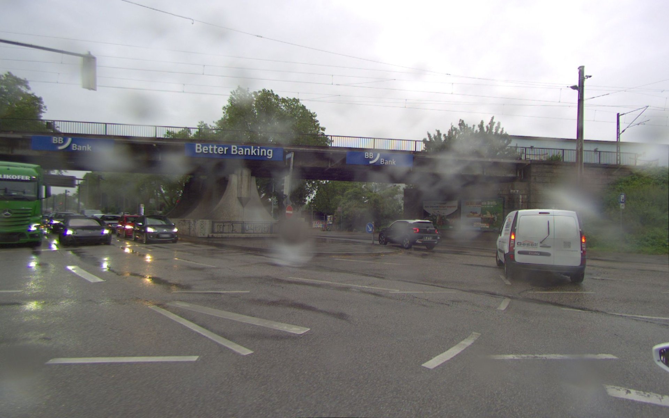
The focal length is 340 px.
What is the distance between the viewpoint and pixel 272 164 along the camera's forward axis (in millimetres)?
27292

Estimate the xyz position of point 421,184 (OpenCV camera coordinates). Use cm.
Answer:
(828, -250, 3355)

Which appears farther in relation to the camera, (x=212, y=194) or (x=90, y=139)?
(x=212, y=194)

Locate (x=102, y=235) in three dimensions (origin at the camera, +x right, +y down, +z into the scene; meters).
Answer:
(-11.85, 1.17, 17.33)

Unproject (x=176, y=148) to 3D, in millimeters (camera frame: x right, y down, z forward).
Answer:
(-11569, -4316, 24641)

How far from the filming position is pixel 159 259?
37.5 ft

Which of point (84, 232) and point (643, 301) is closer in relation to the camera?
point (643, 301)

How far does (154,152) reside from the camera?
24.5 metres

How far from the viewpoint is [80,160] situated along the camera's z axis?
2717cm

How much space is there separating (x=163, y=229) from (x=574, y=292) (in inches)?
731

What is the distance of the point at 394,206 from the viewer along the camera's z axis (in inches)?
1680

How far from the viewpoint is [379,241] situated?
63.7ft

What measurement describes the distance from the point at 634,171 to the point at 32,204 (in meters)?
39.7

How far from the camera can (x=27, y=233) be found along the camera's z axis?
15664mm

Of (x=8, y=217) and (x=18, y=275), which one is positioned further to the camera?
(x=8, y=217)

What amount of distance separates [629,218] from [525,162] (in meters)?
7.56

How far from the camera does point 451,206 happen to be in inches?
1218

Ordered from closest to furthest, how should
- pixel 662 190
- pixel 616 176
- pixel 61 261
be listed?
pixel 61 261 < pixel 662 190 < pixel 616 176

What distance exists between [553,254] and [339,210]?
36.3m

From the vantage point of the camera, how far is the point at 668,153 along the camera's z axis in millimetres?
58663

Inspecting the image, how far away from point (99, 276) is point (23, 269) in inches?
110

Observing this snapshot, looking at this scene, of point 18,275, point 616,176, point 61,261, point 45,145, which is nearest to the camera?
point 18,275

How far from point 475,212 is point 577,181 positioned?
8044 millimetres
